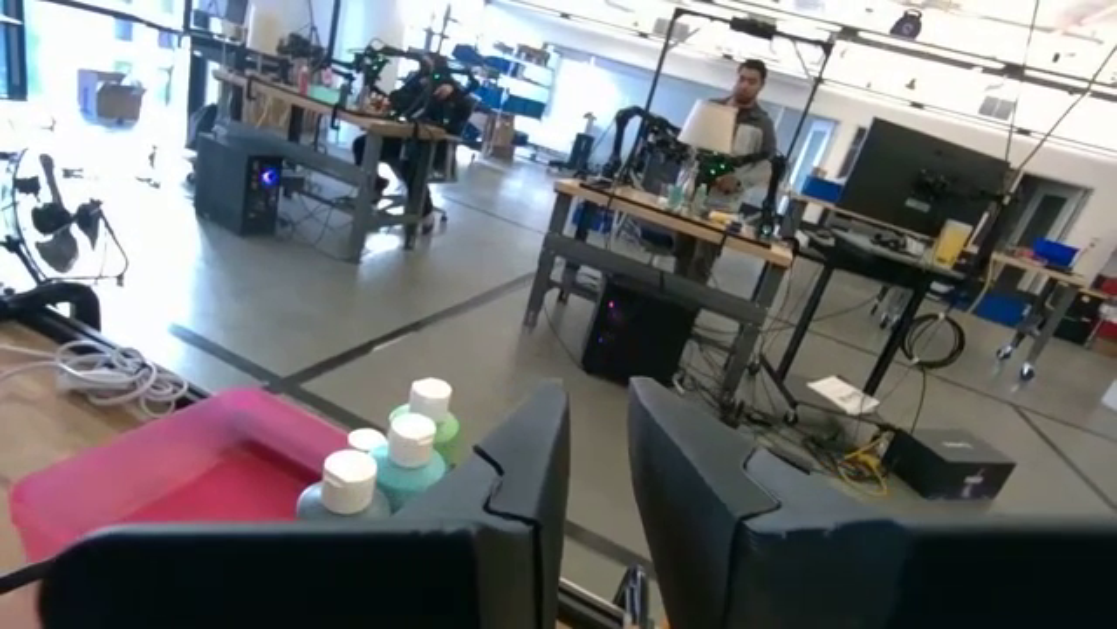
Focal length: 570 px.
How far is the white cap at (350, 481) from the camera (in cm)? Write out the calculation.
Physical size ≈ 2.6 cm
Endpoints: (324, 479), (374, 484)
Size in pixels = √((374 − 324)² + (484 − 479)²) = 50 px
Depth = focal length × physical size / size in pixels = 570 × 2.6 / 50 = 29.6 cm
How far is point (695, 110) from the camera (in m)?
2.605
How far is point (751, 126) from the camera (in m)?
2.759
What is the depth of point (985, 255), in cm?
253.0
